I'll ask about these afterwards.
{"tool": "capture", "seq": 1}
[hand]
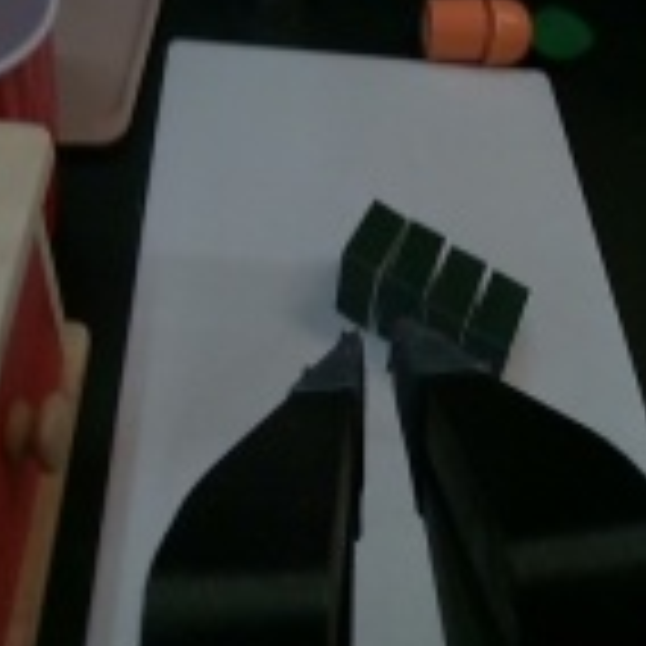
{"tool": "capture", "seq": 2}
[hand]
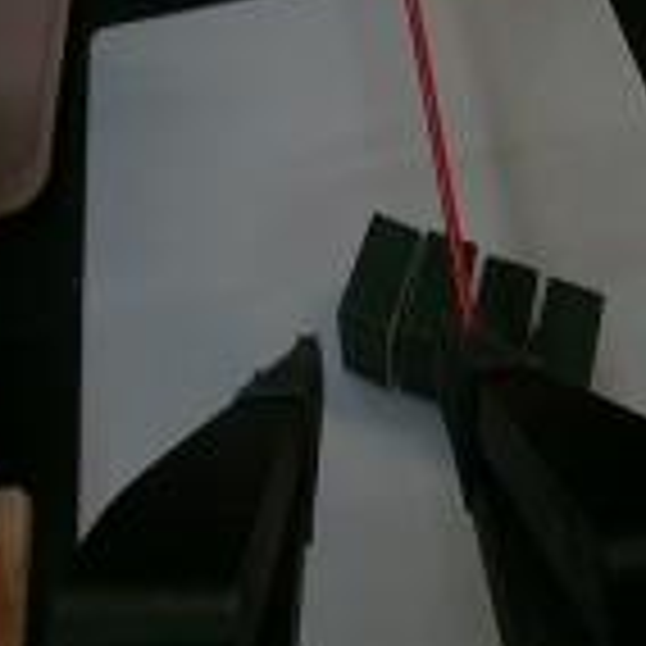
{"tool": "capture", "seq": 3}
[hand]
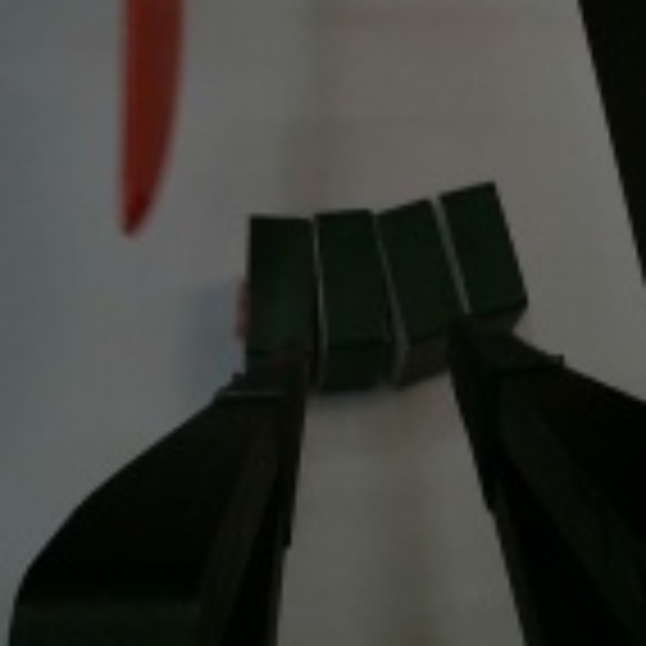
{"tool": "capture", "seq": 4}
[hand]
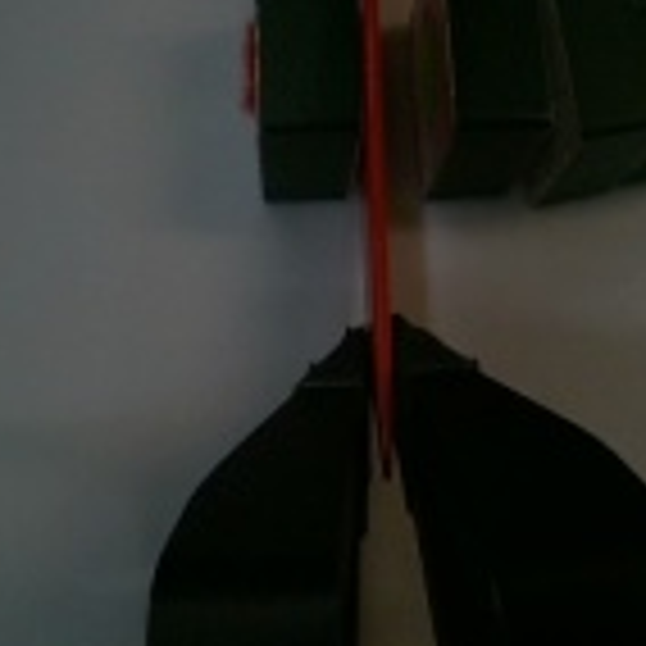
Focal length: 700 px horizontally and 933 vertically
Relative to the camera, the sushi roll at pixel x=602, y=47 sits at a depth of 0.132 m.
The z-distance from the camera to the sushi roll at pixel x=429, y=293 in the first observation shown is 0.341 m.
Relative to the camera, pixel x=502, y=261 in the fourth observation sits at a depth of 0.162 m.
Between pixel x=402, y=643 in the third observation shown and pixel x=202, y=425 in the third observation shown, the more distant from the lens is pixel x=402, y=643 in the third observation shown.
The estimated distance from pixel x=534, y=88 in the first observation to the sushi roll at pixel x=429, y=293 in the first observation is 0.205 m.
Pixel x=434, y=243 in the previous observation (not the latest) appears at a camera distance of 0.224 m.
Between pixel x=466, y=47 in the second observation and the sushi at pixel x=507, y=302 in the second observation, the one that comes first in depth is the sushi at pixel x=507, y=302 in the second observation.
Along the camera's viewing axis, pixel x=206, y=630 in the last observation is 0.072 m out.
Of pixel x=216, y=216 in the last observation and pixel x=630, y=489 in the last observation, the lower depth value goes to pixel x=630, y=489 in the last observation.
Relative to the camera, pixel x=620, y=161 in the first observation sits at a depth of 0.451 m.
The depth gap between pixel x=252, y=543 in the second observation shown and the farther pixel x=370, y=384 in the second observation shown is 0.196 m.
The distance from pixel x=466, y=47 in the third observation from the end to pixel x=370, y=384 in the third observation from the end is 0.146 m.
